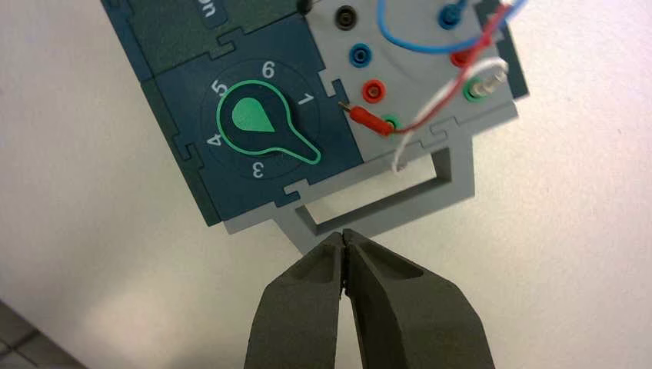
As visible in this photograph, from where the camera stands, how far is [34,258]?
31.1 centimetres

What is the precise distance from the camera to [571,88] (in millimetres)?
278

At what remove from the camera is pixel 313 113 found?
20.0 cm

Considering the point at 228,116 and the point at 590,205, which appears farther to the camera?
the point at 590,205

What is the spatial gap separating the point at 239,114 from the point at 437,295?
141mm

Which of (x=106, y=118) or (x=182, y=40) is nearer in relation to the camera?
(x=182, y=40)

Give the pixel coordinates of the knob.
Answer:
(257, 120)

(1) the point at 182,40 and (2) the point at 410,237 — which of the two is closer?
(1) the point at 182,40

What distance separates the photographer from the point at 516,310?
30.9 cm

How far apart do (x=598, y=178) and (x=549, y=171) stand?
45 mm

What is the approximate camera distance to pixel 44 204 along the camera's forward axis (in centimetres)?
30.2

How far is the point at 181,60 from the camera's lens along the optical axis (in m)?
0.197

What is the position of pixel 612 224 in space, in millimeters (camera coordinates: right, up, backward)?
(262, -38, -295)

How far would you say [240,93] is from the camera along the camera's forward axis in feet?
0.590

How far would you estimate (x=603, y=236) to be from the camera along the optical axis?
0.297 meters

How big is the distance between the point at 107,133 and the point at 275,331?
0.977 ft

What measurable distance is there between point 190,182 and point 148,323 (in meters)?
0.198

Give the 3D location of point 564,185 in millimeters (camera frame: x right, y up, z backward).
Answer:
(215, -2, -290)
